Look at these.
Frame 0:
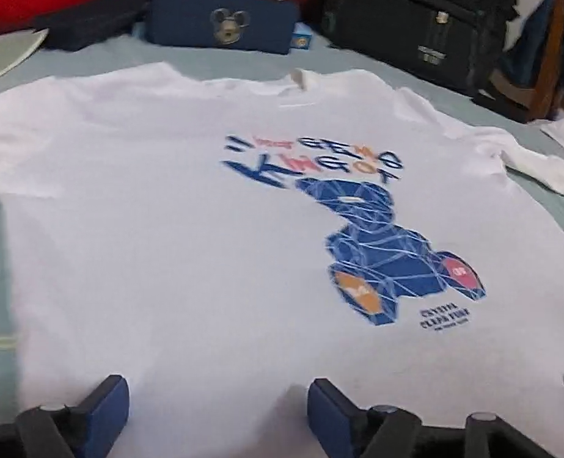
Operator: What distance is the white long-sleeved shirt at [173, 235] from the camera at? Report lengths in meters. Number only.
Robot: 0.223
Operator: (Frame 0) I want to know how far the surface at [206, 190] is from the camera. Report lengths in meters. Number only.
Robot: 0.259
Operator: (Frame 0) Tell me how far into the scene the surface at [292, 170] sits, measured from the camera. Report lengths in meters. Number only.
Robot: 0.305
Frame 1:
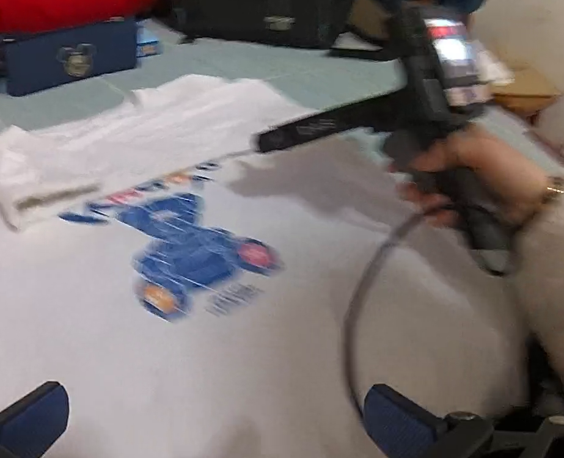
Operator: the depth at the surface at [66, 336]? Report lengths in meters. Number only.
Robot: 0.253
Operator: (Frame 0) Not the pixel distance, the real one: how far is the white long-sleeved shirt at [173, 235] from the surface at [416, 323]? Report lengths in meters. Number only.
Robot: 0.128
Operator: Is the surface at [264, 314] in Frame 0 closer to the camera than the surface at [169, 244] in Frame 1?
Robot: yes
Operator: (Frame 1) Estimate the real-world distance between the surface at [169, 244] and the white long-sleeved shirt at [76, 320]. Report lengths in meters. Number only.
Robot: 0.094
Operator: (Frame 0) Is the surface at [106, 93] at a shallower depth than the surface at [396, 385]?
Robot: no
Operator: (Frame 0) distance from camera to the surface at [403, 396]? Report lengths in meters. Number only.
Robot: 0.179
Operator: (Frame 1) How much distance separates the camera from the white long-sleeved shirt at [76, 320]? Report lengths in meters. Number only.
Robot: 0.264
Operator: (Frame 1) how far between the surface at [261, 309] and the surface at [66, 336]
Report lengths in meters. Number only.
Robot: 0.127
